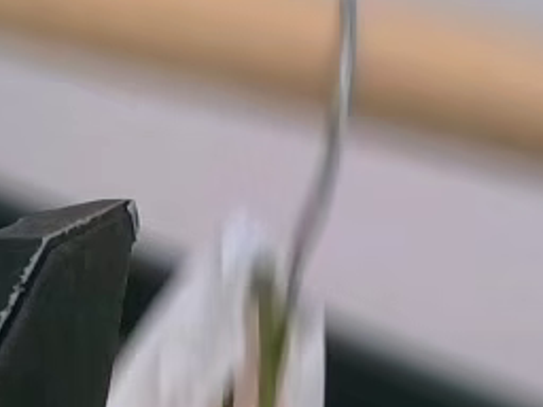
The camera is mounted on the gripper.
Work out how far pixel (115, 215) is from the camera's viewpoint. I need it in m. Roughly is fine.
0.10
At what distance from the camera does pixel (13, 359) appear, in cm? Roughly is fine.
7
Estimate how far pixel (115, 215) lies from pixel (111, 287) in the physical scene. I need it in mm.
9
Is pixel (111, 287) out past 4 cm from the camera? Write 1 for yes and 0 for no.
1
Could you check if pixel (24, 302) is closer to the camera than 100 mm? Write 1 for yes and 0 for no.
1
